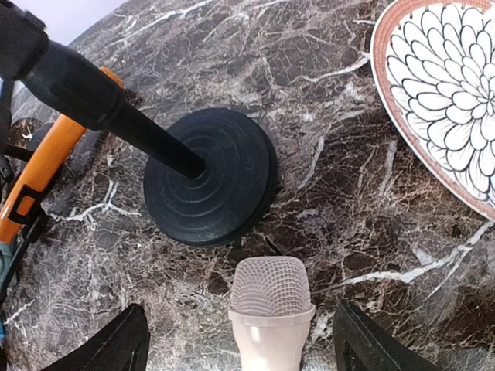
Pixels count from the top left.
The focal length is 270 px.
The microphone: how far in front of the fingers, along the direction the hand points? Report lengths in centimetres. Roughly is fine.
2 centimeters more.
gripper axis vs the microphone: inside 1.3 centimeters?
no
